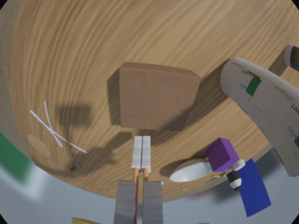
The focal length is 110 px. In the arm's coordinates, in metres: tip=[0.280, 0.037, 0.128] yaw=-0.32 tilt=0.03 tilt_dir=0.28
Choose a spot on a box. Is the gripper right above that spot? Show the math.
Box: at (155, 96)
Going straight down, the gripper lands at: (143, 122)
Error right in the picture ≈ 0.015 m
Error up in the picture ≈ 0.057 m
Picture right, in the arm's axes = (cos(yaw), sin(yaw)) = (cos(-0.32), sin(-0.32)) = (0.949, -0.315)
Picture up, in the arm's axes = (-sin(yaw), cos(yaw)) = (0.315, 0.949)
Move = error right × picture right + error up × picture up = 0.015 × (0.949, -0.315) + 0.057 × (0.315, 0.949) = (0.032, 0.049) m
Goal = tip + move = (0.280, 0.037) + (0.032, 0.049) = (0.312, 0.086) m
Distance to move = √(0.032² + 0.049²) = 0.059 m
Lined up (within 0.02 m)? 0.059 ≥ 0.02, so no
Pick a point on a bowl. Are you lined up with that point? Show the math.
Bowl: at (191, 170)
Going straight down, the gripper lands at: (143, 122)
Error right in the picture ≈ 0.120 m
Error up in the picture ≈ -0.176 m
Picture right, in the arm's axes = (cos(yaw), sin(yaw)) = (cos(-0.32), sin(-0.32)) = (0.949, -0.315)
Picture up, in the arm's axes = (-sin(yaw), cos(yaw)) = (0.315, 0.949)
Move = error right × picture right + error up × picture up = 0.120 × (0.949, -0.315) + (-0.176) × (0.315, 0.949) = (0.058, -0.205) m
Goal = tip + move = (0.280, 0.037) + (0.058, -0.205) = (0.338, -0.168) m
Distance to move = √(0.058² + (-0.205)²) = 0.213 m
Lined up (within 0.02 m)? 0.213 ≥ 0.02, so no
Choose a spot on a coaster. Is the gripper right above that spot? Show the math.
Coaster: at (39, 145)
Going straight down, the gripper lands at: (143, 122)
Error right in the picture ≈ -0.309 m
Error up in the picture ≈ -0.088 m
Picture right, in the arm's axes = (cos(yaw), sin(yaw)) = (cos(-0.32), sin(-0.32)) = (0.949, -0.315)
Picture up, in the arm's axes = (-sin(yaw), cos(yaw)) = (0.315, 0.949)
Move = error right × picture right + error up × picture up = -0.309 × (0.949, -0.315) + (-0.088) × (0.315, 0.949) = (-0.321, 0.014) m
Goal = tip + move = (0.280, 0.037) + (-0.321, 0.014) = (-0.041, 0.051) m
Distance to move = √((-0.321)² + 0.014²) = 0.321 m
Lined up (within 0.02 m)? 0.321 ≥ 0.02, so no
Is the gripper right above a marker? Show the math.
Marker: at (75, 167)
Going straight down, the gripper lands at: (143, 122)
Error right in the picture ≈ -0.200 m
Error up in the picture ≈ -0.161 m
Picture right, in the arm's axes = (cos(yaw), sin(yaw)) = (cos(-0.32), sin(-0.32)) = (0.949, -0.315)
Picture up, in the arm's axes = (-sin(yaw), cos(yaw)) = (0.315, 0.949)
Move = error right × picture right + error up × picture up = -0.200 × (0.949, -0.315) + (-0.161) × (0.315, 0.949) = (-0.241, -0.090) m
Goal = tip + move = (0.280, 0.037) + (-0.241, -0.090) = (0.039, -0.053) m
Distance to move = √((-0.241)² + (-0.090)²) = 0.257 m
Lined up (within 0.02 m)? 0.257 ≥ 0.02, so no
